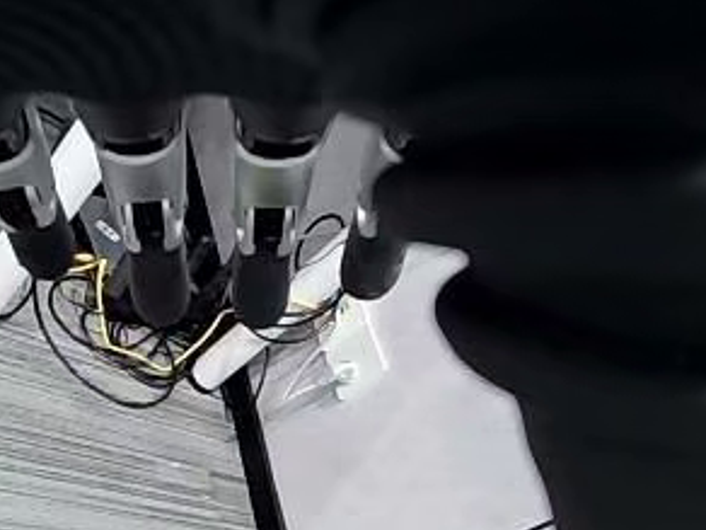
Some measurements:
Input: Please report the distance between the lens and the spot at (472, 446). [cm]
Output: 84 centimetres
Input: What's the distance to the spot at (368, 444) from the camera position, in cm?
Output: 92 centimetres
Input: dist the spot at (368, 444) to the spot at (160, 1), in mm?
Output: 883 millimetres
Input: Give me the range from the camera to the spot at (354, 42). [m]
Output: 0.06 metres
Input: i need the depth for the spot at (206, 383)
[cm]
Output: 104 centimetres
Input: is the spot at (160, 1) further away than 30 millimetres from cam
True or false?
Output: true
